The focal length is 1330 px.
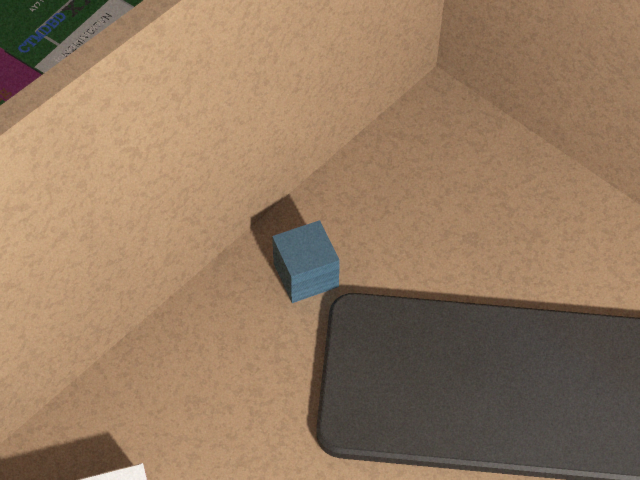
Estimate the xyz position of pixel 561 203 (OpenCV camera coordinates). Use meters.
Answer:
(0.112, -0.017, 0.614)

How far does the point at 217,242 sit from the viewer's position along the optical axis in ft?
1.934

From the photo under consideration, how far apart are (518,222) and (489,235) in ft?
0.051

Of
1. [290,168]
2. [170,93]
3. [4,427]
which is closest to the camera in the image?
[170,93]

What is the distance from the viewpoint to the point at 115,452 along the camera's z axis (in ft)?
1.787

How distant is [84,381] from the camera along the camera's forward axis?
1.845 feet

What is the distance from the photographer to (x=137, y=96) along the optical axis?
471 mm

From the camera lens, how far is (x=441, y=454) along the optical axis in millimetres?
536

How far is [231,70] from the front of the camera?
20.07 inches

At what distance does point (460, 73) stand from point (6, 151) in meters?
0.281

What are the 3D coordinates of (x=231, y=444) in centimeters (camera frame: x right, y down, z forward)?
(-3.6, 8.4, 54.7)

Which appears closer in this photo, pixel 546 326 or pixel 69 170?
pixel 69 170

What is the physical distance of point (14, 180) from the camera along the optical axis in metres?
0.444

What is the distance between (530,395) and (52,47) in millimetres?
1099

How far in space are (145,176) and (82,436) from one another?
0.117 meters

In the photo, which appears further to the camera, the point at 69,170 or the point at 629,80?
the point at 629,80

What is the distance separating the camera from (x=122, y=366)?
1.858 ft
